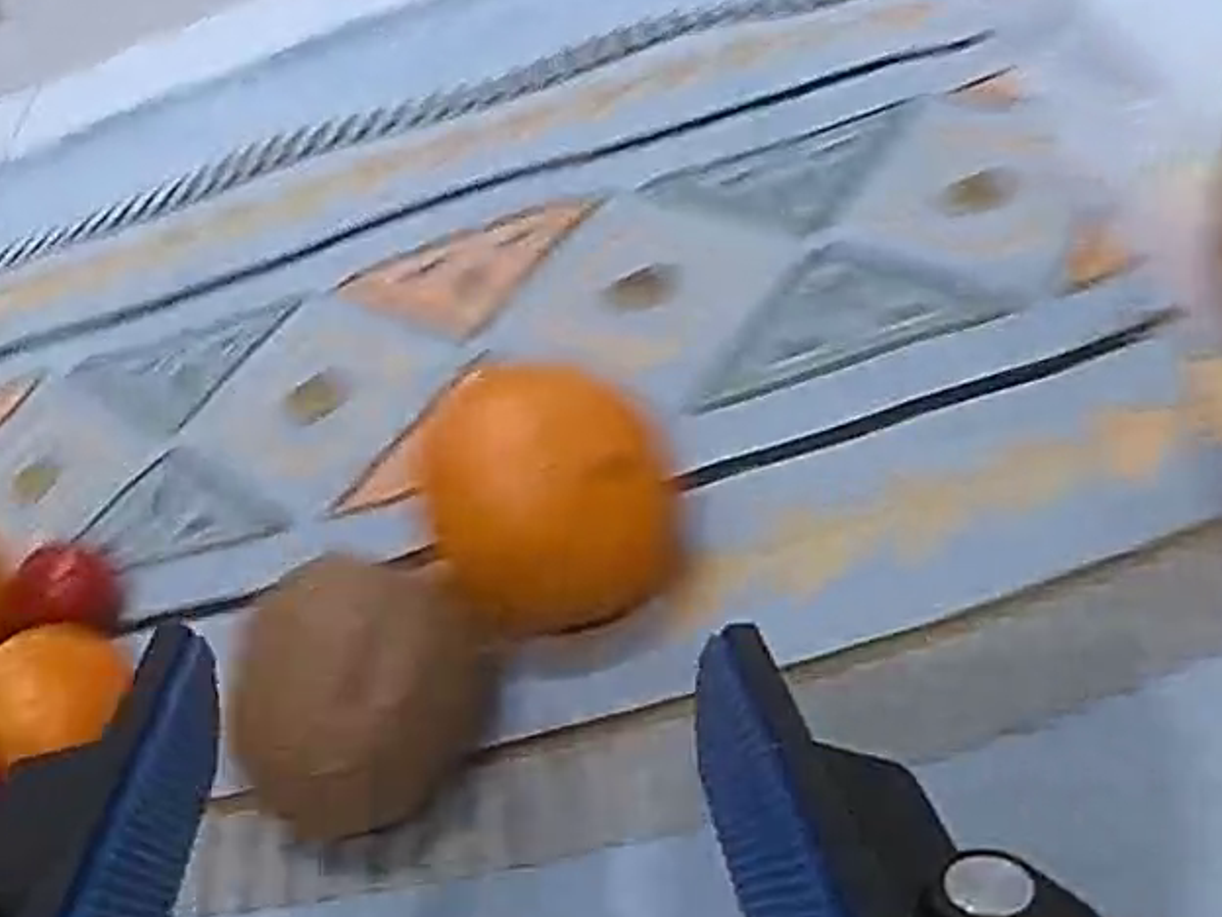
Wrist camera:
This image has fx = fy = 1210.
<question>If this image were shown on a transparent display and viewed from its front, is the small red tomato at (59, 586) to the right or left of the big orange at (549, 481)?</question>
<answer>left</answer>
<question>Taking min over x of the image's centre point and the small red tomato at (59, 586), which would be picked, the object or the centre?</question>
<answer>the object</answer>
